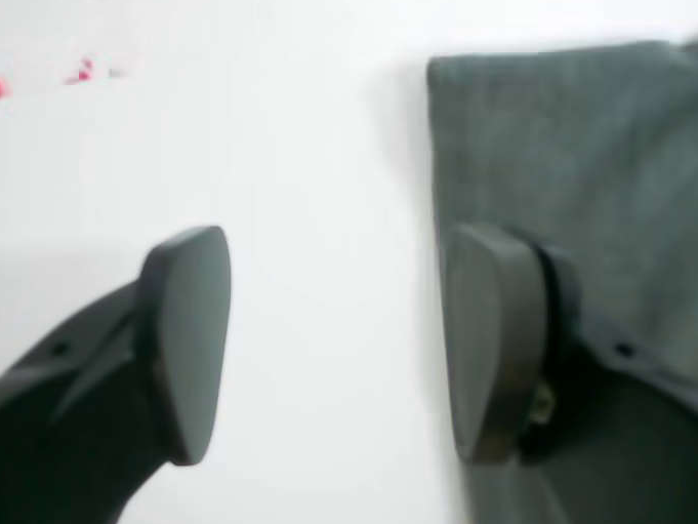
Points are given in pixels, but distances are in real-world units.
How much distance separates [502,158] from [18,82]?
19.3cm

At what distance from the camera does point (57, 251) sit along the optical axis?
0.740 feet

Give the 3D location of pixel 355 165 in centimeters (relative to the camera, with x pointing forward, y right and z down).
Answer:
(20.9, 0.2, -3.5)

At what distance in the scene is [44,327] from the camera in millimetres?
226

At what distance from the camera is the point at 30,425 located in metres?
0.066

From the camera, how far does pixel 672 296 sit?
19.2 centimetres

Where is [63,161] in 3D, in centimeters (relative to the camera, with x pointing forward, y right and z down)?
(22.6, -11.4, -4.0)

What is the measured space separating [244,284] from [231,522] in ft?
0.311

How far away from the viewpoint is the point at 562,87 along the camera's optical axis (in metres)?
0.197

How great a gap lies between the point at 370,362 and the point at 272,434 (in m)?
0.048

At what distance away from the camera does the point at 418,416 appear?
8.09 inches

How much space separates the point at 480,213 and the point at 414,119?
0.042 meters

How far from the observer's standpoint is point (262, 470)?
0.700 feet

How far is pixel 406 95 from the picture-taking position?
0.677 ft

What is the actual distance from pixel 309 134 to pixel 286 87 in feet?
0.065

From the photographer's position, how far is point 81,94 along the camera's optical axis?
0.225m

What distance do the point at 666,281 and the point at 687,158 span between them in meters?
0.042

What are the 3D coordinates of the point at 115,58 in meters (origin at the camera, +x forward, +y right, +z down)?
(0.223, -0.091, -0.079)
